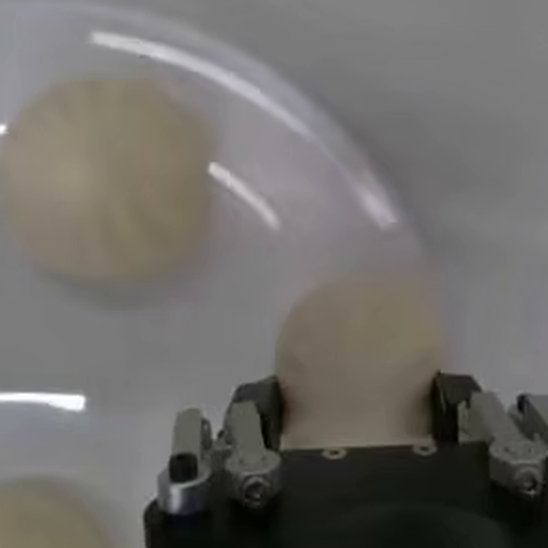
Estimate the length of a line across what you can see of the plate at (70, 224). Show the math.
Physical size ≈ 19.6 cm
Endpoints: (70, 4), (70, 481)
Apparent size = 481 - 4 = 477 px
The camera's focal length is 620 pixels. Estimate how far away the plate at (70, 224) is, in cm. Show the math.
Depth = focal length × physical size / apparent size = 620 × 19.6 / 477 = 25.5 cm
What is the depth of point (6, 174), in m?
0.253
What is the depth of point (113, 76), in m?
0.256
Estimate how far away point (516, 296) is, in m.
0.315
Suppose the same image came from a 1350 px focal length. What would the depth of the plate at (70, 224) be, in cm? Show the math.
Depth = focal length × physical size / apparent size = 1350 × 19.6 / 477 = 55.5 cm
